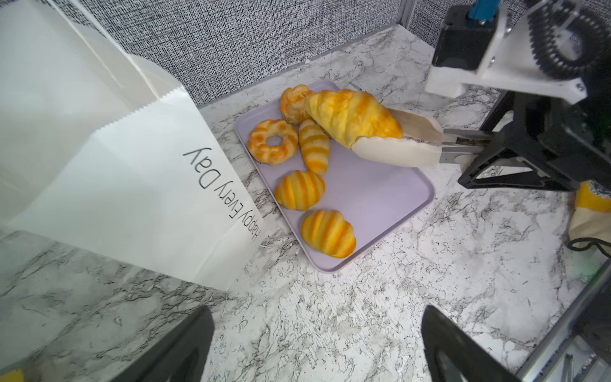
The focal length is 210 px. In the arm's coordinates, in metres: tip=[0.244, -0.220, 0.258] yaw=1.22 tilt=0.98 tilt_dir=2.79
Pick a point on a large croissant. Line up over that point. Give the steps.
Large croissant: pixel (350, 115)
Spot straight below the gripper: (311, 322)
Offset right in the picture ≈ 0.042 m
Offset up in the picture ≈ 0.182 m
Picture right, in the arm's axes = (cos(yaw), sin(yaw)) = (cos(1.22), sin(1.22)) = (0.344, 0.939)
Picture up, in the arm's axes = (-sin(yaw), cos(yaw)) = (-0.939, 0.344)
Move = offset right * picture right + offset up * picture up = 0.042 * (0.344, 0.939) + 0.182 * (-0.939, 0.344) = (-0.156, 0.102) m
Goal = tip + move = (0.244, -0.220) + (-0.156, 0.102) = (0.088, -0.118) m
Length of the move = sqrt((-0.156)^2 + 0.102^2) = 0.186 m
Lined up before moving (within 0.02 m)? 0.186 >= 0.02, so no
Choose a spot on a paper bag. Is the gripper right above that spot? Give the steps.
Paper bag: pixel (115, 166)
Spot straight below the gripper: (311, 322)
Offset right in the picture ≈ -0.117 m
Offset up in the picture ≈ 0.074 m
Picture right, in the arm's axes = (cos(yaw), sin(yaw)) = (cos(1.22), sin(1.22)) = (0.344, 0.939)
Picture up, in the arm's axes = (-sin(yaw), cos(yaw)) = (-0.939, 0.344)
Move = offset right * picture right + offset up * picture up = -0.117 * (0.344, 0.939) + 0.074 * (-0.939, 0.344) = (-0.110, -0.084) m
Goal = tip + move = (0.244, -0.220) + (-0.110, -0.084) = (0.134, -0.304) m
Length of the move = sqrt((-0.110)^2 + (-0.084)^2) = 0.138 m
Lined up (within 0.02 m)? 0.138 >= 0.02, so no
